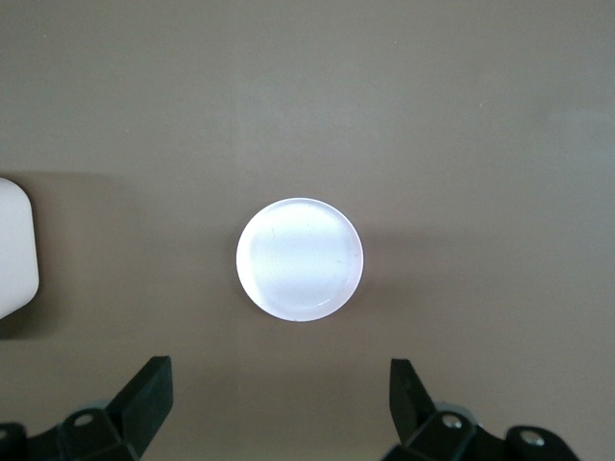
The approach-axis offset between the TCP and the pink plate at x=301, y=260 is 397 mm.
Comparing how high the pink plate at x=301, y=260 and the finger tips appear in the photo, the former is higher.
